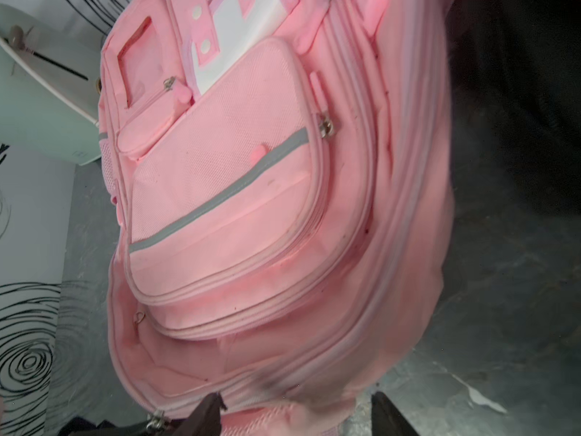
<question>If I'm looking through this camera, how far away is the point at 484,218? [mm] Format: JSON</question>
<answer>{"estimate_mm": 124}</answer>
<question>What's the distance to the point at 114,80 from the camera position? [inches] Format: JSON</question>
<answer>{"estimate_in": 11.6}</answer>
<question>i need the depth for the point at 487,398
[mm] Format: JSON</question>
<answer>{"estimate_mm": 122}</answer>
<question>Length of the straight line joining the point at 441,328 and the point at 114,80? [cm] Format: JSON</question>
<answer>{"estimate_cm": 39.1}</answer>
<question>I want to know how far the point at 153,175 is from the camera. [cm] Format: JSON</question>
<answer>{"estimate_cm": 20.1}</answer>
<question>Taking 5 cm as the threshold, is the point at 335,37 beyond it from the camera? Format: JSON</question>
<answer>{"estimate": true}</answer>
